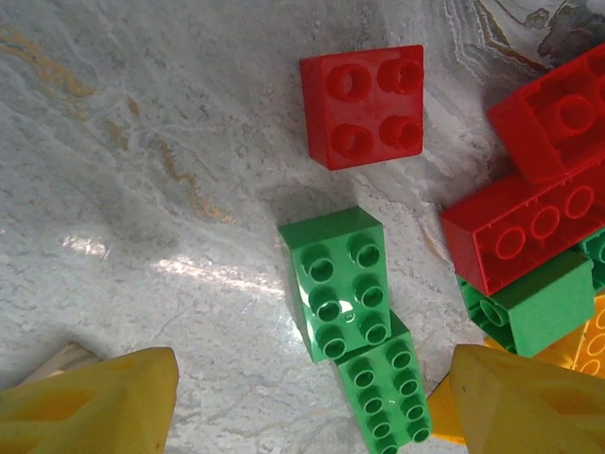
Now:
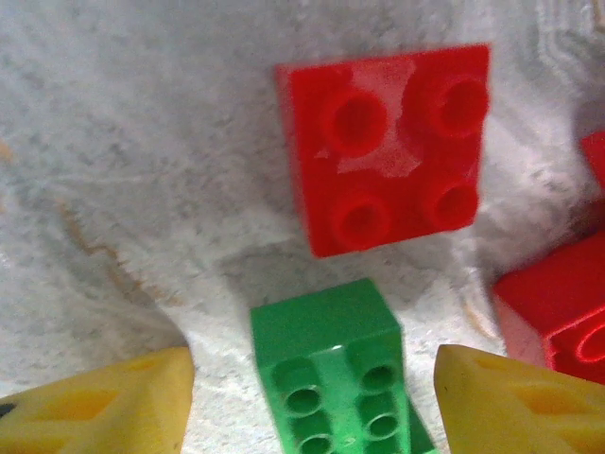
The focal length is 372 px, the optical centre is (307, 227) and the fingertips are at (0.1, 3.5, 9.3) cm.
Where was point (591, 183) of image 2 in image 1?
[498, 143]
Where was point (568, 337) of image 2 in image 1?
[488, 238]
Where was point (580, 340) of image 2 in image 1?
[497, 241]
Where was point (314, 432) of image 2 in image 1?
[327, 299]
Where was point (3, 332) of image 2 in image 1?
[112, 239]
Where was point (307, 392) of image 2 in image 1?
[323, 271]
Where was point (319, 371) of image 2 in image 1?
[331, 254]
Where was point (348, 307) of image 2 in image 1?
[346, 220]
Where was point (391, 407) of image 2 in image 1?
[377, 282]
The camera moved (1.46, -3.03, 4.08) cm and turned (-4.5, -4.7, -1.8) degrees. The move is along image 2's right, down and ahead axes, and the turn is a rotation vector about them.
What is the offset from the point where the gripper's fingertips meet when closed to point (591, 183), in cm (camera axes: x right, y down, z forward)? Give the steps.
In image 1: (498, 143)
Lens distortion: small
Corrected for the turn = (498, 143) rotated by (4.5, 4.7, 1.8) degrees = (546, 114)
Disparity in y = 114 - 183 = -69 px
Pixels from centre = 114 - 227 = -113 px
Depth = (focal length * move down - pixels from centre * move ahead) / disparity = (372 * (-3.03) - (-113) * 4.08) / (-69) = (-1127.16 - (-461.04)) / (-69) = -666.12 / (-69) = 9.7 cm
Right of the camera = (x - centre x) * depth / focal length = (591 - 307) * 9.7 / 372 = 7.4 cm
Down from the camera = (y - centre y) * depth / focal length = (183 - 227) * 9.7 / 372 = -1.1 cm
From the fingertips = (right, down, depth) - fingertips = (7.4, -1.1, 9.7) - (0.1, 3.5, 9.3) = (7.3, -4.6, 0.4) cm
Between the fingers? no
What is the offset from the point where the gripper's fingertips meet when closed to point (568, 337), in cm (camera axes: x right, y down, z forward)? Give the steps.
In image 1: (488, 238)
Lens distortion: small
Corrected for the turn = (488, 238) rotated by (4.5, 4.7, 1.8) degrees = (527, 215)
Disparity in y = 215 - 337 = -122 px
Pixels from centre = 215 - 227 = -12 px
Depth = (focal length * move down - pixels from centre * move ahead) / disparity = (372 * (-3.03) - (-12) * 4.08) / (-122) = (-1127.16 - (-48.96)) / (-122) = -1078.2 / (-122) = 8.8 cm
Right of the camera = (x - centre x) * depth / focal length = (568 - 307) * 8.8 / 372 = 6.2 cm
Down from the camera = (y - centre y) * depth / focal length = (337 - 227) * 8.8 / 372 = 2.6 cm
From the fingertips = (right, down, depth) - fingertips = (6.2, 2.6, 8.8) - (0.1, 3.5, 9.3) = (6.1, -0.9, -0.5) cm
Between the fingers? no
